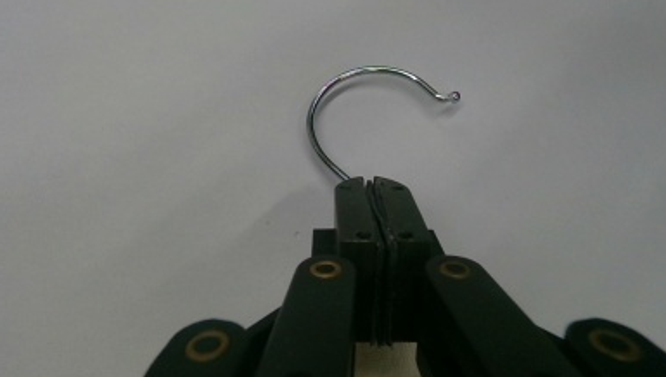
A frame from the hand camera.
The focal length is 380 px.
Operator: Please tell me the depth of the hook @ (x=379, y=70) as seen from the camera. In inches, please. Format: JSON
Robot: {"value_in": 5.5}
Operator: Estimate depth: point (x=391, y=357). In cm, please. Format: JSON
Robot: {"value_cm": 9.4}
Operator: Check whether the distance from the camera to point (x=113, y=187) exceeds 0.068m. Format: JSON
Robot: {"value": true}
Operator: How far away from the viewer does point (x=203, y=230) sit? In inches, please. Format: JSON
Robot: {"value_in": 4.4}
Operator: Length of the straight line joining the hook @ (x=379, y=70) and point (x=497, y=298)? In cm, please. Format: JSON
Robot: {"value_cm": 10.0}
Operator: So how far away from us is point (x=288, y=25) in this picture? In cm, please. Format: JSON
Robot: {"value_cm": 14.9}
